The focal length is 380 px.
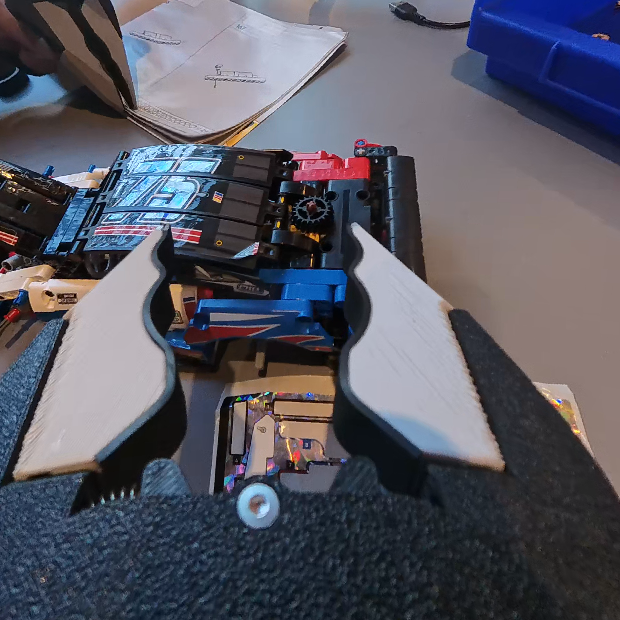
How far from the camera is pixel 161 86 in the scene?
333mm

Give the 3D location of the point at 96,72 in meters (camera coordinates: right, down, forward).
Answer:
(-0.192, -0.213, 0.288)

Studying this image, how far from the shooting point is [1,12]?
276 millimetres

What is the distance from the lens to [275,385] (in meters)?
0.20

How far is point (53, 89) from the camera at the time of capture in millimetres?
366

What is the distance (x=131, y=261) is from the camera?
10.4 centimetres

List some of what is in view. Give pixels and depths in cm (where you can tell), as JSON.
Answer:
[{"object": "holographic sticker sheet", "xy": [279, 428], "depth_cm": 19.1}, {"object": "grey table", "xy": [517, 278], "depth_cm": 21.6}, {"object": "blue bin", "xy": [589, 21], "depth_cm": 30.3}, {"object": "part-built lego car", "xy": [183, 205], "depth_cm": 16.9}, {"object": "USB cable", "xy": [415, 14]}]

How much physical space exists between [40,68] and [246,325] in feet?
1.26

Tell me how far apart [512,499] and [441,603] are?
0.02 meters

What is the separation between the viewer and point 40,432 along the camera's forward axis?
62 mm

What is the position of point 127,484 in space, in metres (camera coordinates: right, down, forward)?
(-0.033, 0.030, 0.067)

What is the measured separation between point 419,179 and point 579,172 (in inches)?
3.57

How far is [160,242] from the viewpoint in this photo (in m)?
0.12

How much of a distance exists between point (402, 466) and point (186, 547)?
3.8 cm

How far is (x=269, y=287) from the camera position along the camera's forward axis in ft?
0.54
